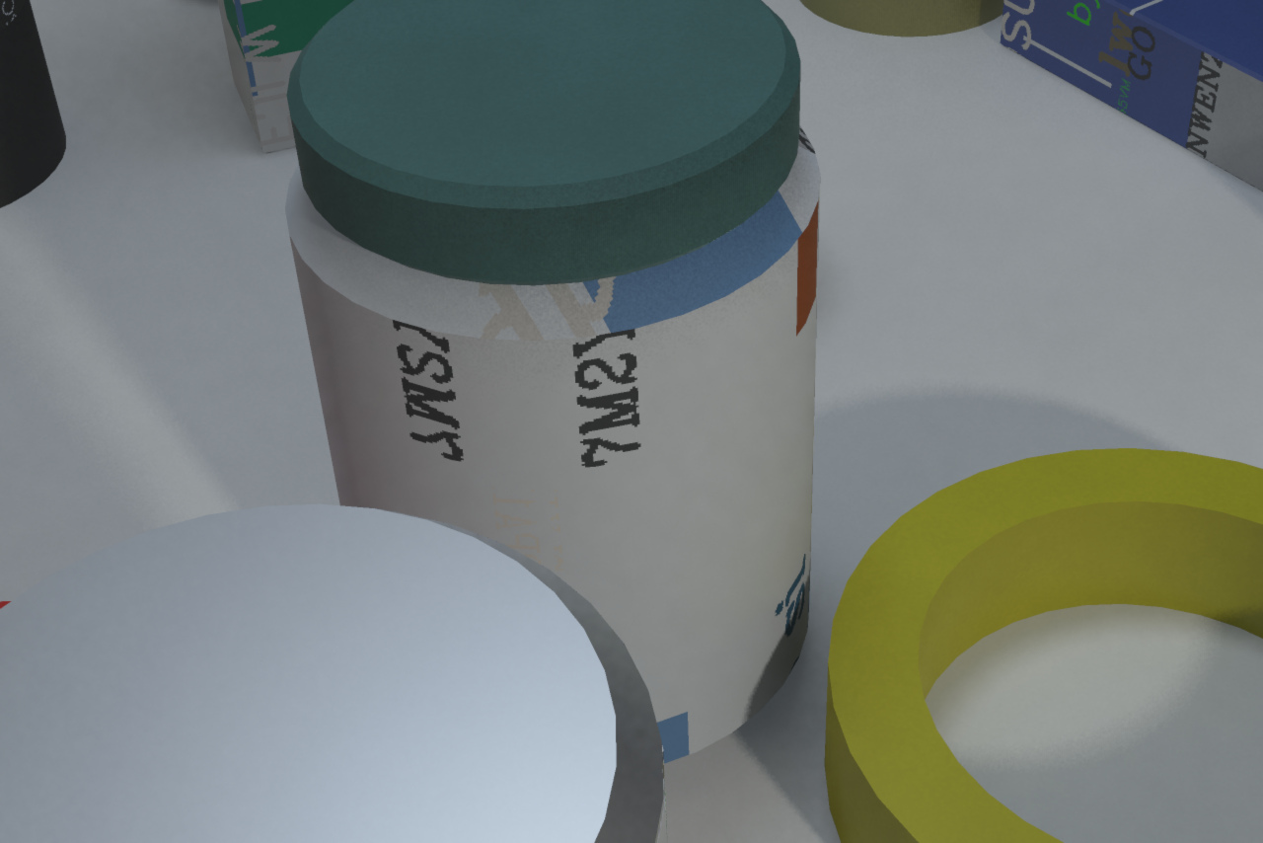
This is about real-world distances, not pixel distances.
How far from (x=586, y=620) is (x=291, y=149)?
30.0 centimetres

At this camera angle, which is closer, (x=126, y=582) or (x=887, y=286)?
(x=126, y=582)

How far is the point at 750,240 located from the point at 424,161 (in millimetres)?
45

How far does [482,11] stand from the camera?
27.0cm

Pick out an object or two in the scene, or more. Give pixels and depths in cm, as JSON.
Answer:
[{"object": "jar", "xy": [577, 309], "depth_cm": 24.4}]

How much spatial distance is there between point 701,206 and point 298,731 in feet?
0.323

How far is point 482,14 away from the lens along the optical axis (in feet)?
0.884

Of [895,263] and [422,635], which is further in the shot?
[895,263]

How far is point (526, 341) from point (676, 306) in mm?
20

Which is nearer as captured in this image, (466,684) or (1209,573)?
(466,684)

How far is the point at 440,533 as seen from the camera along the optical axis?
0.189 meters

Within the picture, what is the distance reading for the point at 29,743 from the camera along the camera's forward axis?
0.559 ft

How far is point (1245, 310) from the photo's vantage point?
39.3 cm

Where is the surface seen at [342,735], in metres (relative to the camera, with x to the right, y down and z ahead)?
(-0.026, 0.028, 0.170)

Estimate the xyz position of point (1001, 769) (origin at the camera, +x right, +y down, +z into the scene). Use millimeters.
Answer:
(59, 55, 303)

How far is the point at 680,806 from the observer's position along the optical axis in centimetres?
30.0

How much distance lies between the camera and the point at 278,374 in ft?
1.281

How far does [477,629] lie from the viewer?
179mm
